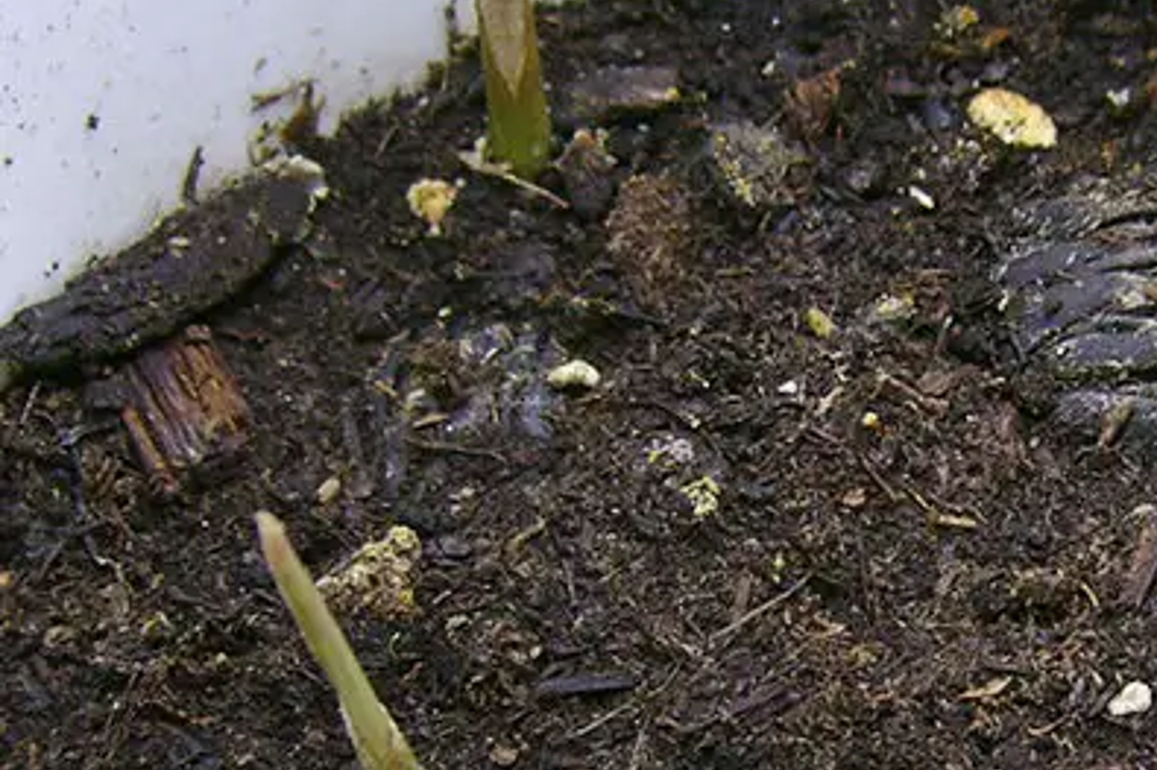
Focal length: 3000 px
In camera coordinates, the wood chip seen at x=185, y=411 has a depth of 25.0 cm.
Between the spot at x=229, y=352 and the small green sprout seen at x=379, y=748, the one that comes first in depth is the small green sprout seen at x=379, y=748.
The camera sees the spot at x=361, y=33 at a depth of 27.4 cm.
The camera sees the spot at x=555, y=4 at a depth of 28.6 cm.
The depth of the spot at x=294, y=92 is 27.0 cm.
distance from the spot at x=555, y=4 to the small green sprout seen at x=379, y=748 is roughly 10.4 cm
